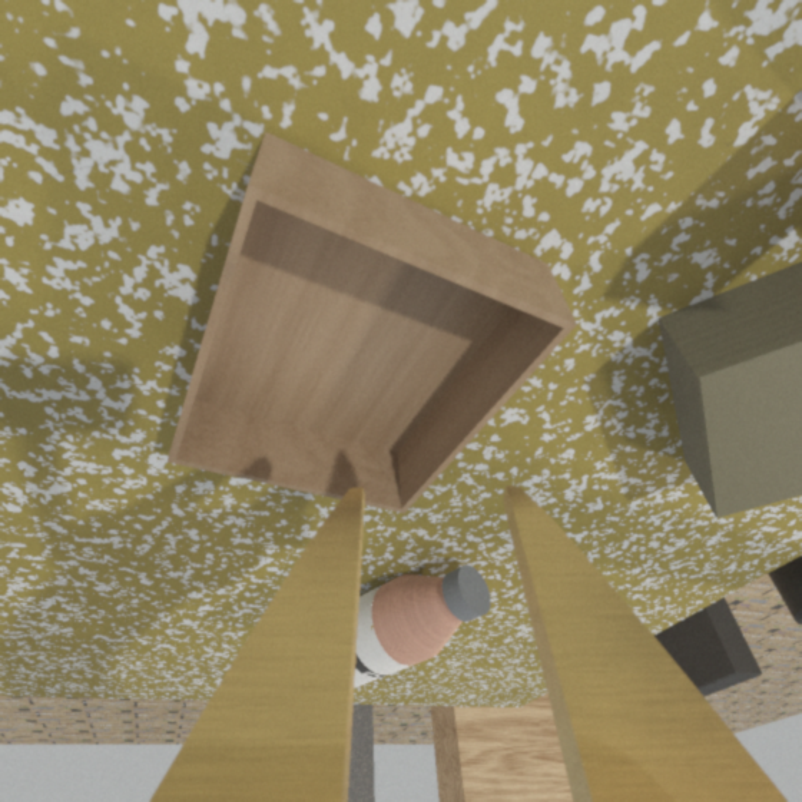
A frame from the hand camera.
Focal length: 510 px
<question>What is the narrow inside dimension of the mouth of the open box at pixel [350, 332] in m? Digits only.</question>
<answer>0.09</answer>
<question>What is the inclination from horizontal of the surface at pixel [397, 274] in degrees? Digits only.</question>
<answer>0</answer>
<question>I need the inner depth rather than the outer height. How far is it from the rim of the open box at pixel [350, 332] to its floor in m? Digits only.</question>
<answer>0.03</answer>
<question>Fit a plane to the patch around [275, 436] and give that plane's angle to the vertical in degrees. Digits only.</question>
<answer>0</answer>
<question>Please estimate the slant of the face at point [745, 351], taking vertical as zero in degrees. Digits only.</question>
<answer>0</answer>
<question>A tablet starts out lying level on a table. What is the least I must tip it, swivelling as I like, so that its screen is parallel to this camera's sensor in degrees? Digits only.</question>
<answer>47</answer>
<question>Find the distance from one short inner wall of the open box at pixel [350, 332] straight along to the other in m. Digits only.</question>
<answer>0.11</answer>
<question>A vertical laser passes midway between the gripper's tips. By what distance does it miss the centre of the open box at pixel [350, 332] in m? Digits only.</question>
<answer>0.03</answer>
